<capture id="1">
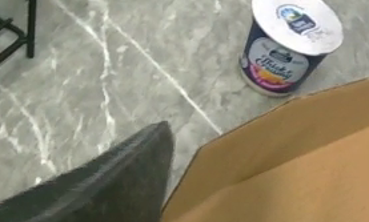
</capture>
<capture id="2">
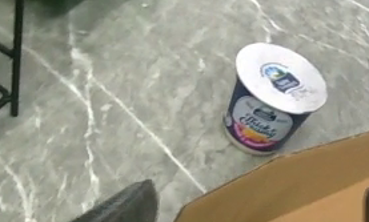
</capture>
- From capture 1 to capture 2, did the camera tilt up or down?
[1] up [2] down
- [1]
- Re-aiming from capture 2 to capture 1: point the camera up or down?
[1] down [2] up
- [1]
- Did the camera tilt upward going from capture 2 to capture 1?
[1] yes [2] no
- [2]
